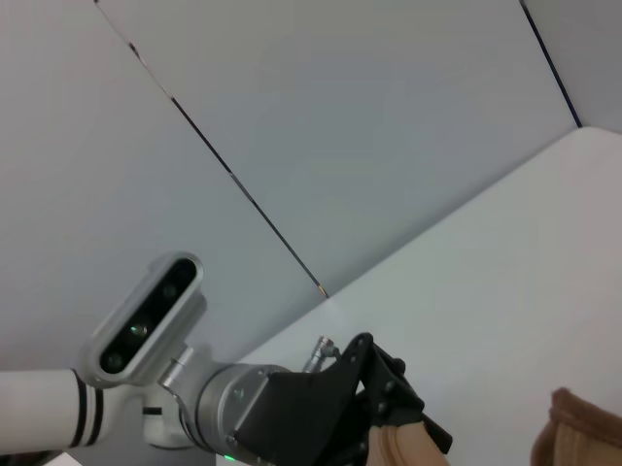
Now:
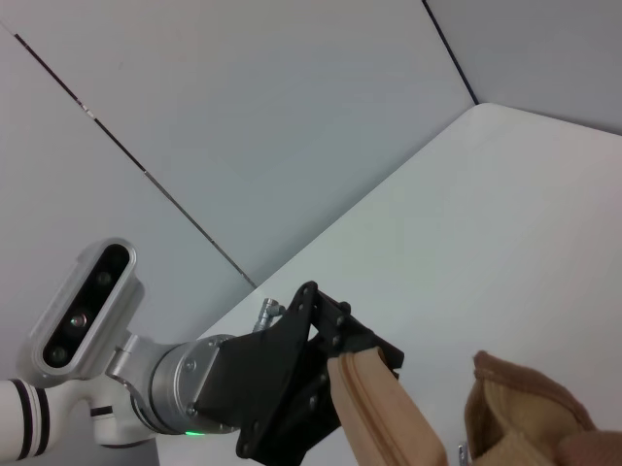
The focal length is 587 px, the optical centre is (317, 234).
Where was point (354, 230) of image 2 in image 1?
[432, 250]
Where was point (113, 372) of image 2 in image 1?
[164, 382]
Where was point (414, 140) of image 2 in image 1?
[506, 161]
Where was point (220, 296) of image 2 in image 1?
[290, 303]
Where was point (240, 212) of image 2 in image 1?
[317, 221]
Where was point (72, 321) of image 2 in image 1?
[132, 329]
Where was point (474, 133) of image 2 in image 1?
[574, 159]
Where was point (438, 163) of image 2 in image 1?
[530, 188]
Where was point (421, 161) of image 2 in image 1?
[511, 184]
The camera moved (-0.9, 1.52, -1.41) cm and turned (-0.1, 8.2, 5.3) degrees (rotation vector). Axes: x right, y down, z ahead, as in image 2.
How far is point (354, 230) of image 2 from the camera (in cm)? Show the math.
Match in image 1: (432, 250)
Lens distortion: small
Without the rotation = (432, 250) rotated by (0.1, -8.2, -5.3) degrees = (348, 242)
Shift in y = 242 - 230 = 12 px
Pixels from centre = 242 - 234 = 8 px
Depth = (focal length × move down - pixels from centre × move ahead) / shift = (587 × 1.52 - 8 × (-1.41)) / 12 = (892.24 - (-11.28)) / 12 = 903.52 / 12 = 75.3 cm
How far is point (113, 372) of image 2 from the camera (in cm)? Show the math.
Match in image 1: (164, 382)
Lens distortion: small
Without the rotation = (164, 382) rotated by (0.1, -8.2, -5.3) degrees = (86, 406)
Shift in y = 406 - 372 = 34 px
Pixels from centre = 406 - 234 = 172 px
Depth = (focal length × move down - pixels from centre × move ahead) / shift = (587 × 1.52 - 172 × (-1.41)) / 34 = (892.24 - (-242.52)) / 34 = 1134.76 / 34 = 33.4 cm
